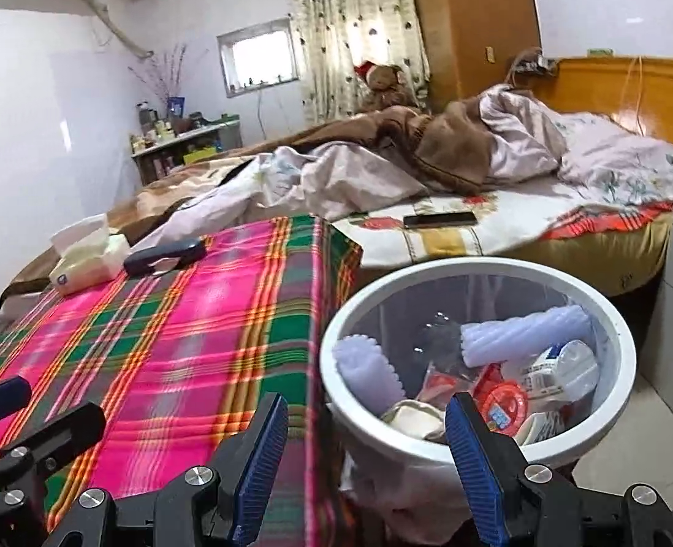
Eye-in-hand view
**Question:** Please tell me the depth of the point at column 136, row 159 as seen from the camera.
**Answer:** Around 2.37 m

**Question:** Please tell me the depth of the point at column 382, row 91 as seen from the camera.
**Answer:** Around 2.44 m

**Question:** Please tell me the depth of the point at column 124, row 138 as seen from the camera.
**Answer:** Around 2.23 m

**Question:** Please tell me the depth of the point at column 274, row 49 as seen from the camera.
**Answer:** Around 2.48 m

**Question:** Please tell me the depth of the point at column 400, row 55 as seen from the camera.
**Answer:** Around 2.35 m

**Question:** Please tell me the depth of the point at column 89, row 83 as seen from the camera.
**Answer:** Around 1.80 m

